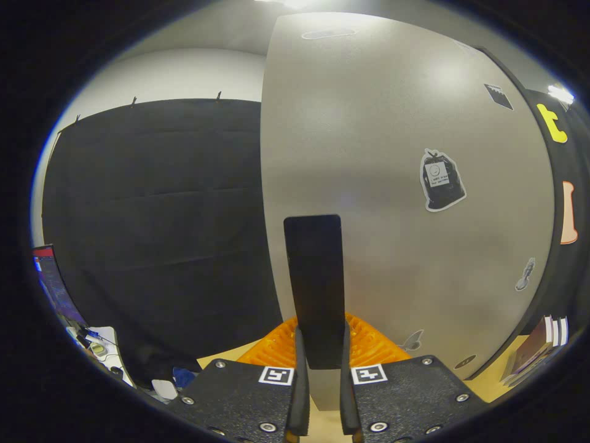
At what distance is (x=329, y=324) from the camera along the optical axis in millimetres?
108

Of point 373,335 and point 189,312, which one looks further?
point 189,312

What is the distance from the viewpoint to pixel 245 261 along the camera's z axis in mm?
903

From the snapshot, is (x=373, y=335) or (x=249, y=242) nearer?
(x=373, y=335)

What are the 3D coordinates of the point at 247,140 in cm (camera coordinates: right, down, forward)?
(-24.8, -46.1, 92.1)

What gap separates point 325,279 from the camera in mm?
106

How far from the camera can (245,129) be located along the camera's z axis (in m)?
0.911

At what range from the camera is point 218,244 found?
2.746ft

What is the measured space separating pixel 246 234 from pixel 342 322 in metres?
0.846

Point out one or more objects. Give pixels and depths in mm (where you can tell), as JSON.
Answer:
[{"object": "screen", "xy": [55, 283]}, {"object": "wooden tabletop", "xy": [490, 388]}, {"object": "grey cabinet door", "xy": [395, 184]}, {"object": "tall black handle", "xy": [315, 277], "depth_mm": 107}, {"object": "black booth cloth", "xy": [156, 228]}]

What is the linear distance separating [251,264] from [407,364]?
0.918 m

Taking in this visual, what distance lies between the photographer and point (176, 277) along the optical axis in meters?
0.715

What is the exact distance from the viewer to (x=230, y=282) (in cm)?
85.2

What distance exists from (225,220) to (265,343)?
2.708 ft

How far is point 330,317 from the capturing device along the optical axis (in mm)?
108

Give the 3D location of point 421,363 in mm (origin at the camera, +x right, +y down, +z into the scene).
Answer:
(48, 66, 49)

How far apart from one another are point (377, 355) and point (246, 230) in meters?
0.885
